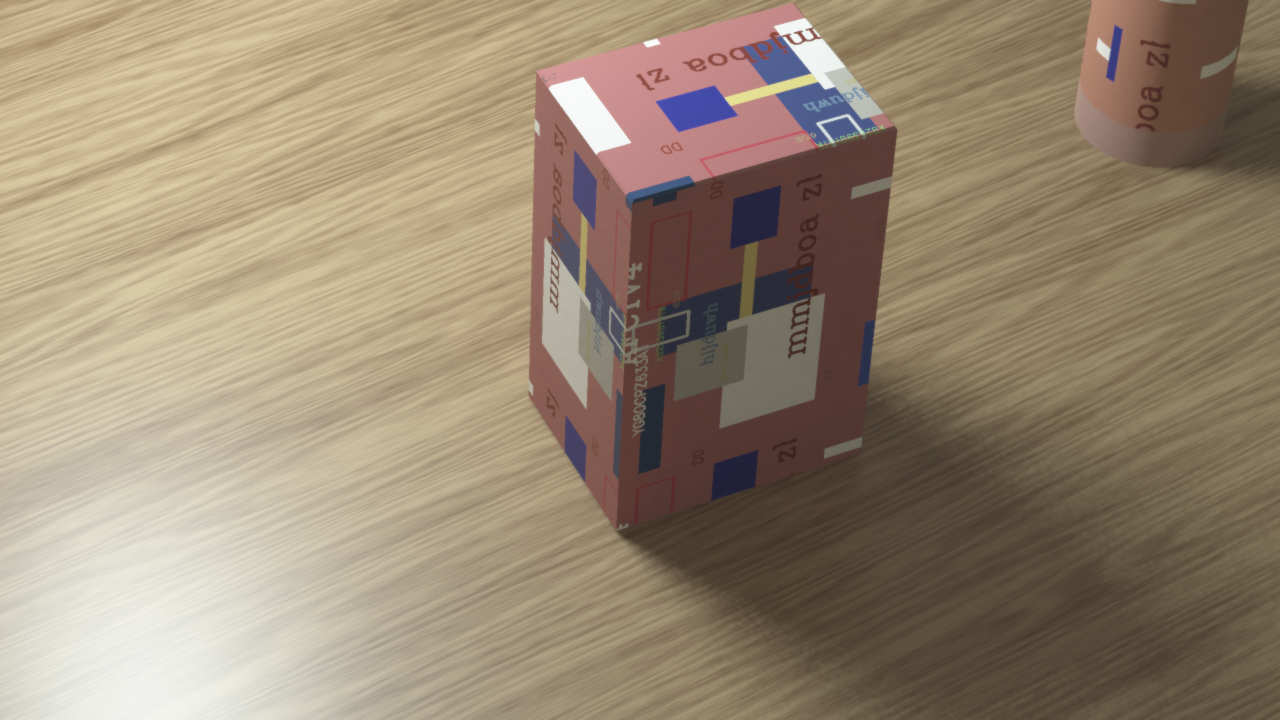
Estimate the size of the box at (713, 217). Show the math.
Real size ~ 14.1 cm
Opposite edges: (707, 501), (718, 23)
Size in the image = sqrt((718 - 707)**2 + (501 - 23)**2) = 478 px
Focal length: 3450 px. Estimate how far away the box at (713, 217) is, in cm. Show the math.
Depth = focal length * real size / size in the image = 3450 * 14.1 / 478 = 101.8 cm
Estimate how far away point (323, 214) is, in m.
1.10
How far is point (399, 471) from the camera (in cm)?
101.8
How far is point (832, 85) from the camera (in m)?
0.96
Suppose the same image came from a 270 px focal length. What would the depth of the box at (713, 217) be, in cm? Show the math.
Depth = focal length * real size / size in the image = 270 * 14.1 / 478 = 8.0 cm
